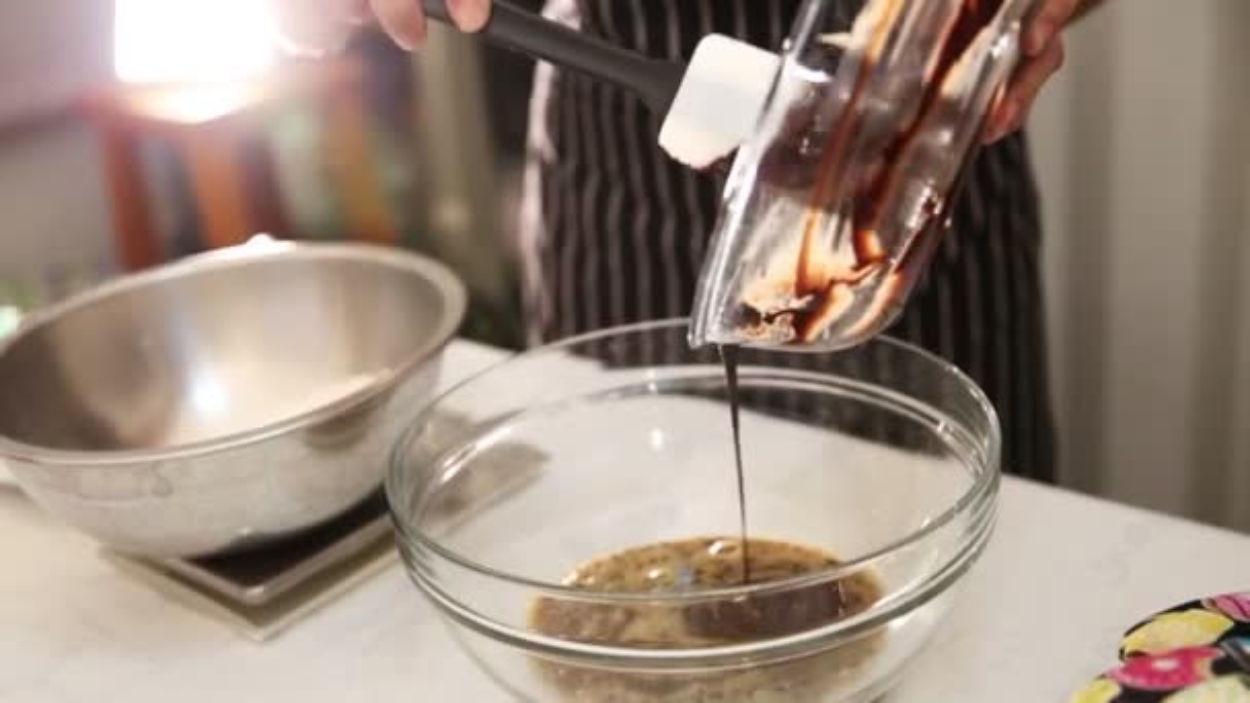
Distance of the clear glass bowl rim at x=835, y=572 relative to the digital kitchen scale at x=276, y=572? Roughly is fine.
313 mm.
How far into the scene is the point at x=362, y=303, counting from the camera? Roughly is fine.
1216 mm.
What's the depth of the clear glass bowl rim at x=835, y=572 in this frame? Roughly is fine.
871 mm.
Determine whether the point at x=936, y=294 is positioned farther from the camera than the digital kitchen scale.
Yep.
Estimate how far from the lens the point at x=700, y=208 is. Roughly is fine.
1344 mm.
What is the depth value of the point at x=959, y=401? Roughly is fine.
1035 mm.
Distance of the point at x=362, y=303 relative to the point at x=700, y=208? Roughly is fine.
233 mm.
